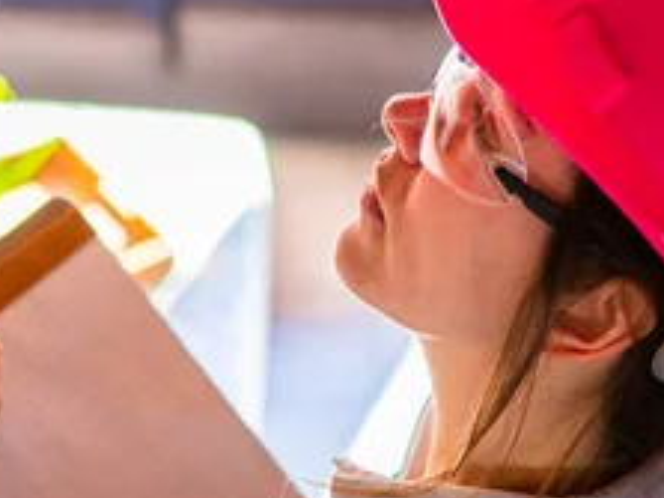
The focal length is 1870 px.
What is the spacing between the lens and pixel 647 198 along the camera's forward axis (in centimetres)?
90

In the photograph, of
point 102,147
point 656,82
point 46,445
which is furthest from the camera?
point 102,147

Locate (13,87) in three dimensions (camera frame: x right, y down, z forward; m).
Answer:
(-0.51, -0.26, 3.01)

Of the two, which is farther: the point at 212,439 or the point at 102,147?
the point at 102,147

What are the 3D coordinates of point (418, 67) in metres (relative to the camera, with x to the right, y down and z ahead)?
(0.14, -0.29, 3.01)

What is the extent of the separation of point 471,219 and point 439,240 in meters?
0.03

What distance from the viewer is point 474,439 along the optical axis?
1.01m

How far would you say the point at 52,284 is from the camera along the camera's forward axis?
4.02 feet

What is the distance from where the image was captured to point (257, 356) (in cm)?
246

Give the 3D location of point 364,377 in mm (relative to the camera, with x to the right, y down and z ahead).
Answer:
(48, 186, 2705)

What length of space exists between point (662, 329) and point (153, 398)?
422 millimetres

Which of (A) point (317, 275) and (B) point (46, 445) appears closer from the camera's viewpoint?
(B) point (46, 445)

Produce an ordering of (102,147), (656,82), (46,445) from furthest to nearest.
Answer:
(102,147) > (46,445) > (656,82)

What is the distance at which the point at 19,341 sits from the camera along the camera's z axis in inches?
47.3

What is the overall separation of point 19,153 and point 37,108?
40 centimetres

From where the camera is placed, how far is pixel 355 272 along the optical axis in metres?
1.01

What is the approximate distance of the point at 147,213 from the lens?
8.04 feet

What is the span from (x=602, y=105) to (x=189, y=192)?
64.7 inches

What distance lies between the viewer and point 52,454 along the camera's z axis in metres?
1.19

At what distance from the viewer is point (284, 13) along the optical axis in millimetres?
2976

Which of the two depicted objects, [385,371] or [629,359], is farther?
[385,371]

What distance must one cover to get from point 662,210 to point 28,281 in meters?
0.48

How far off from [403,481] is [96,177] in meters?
1.28
